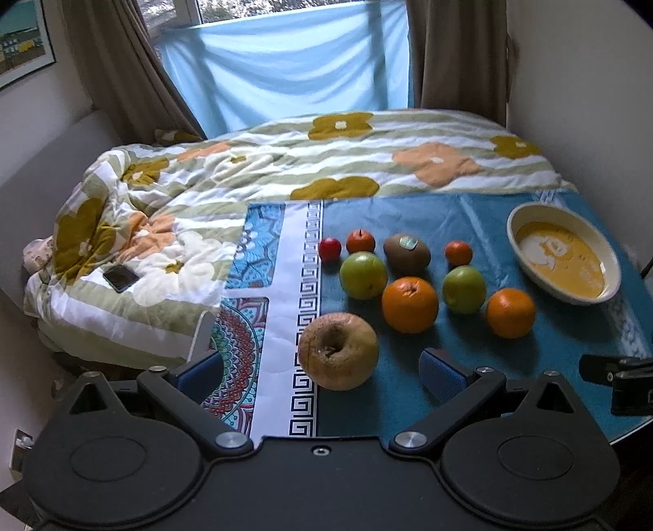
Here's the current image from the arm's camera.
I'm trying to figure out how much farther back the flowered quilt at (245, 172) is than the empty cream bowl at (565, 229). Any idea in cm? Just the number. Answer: 63.5
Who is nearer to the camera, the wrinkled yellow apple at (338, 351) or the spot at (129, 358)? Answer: wrinkled yellow apple at (338, 351)
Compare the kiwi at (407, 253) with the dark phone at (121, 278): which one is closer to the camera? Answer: kiwi
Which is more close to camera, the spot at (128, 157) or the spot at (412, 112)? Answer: spot at (128, 157)
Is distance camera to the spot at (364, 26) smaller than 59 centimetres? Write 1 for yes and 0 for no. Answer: 0
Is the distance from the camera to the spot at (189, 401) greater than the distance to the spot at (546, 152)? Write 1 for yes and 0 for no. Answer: 0
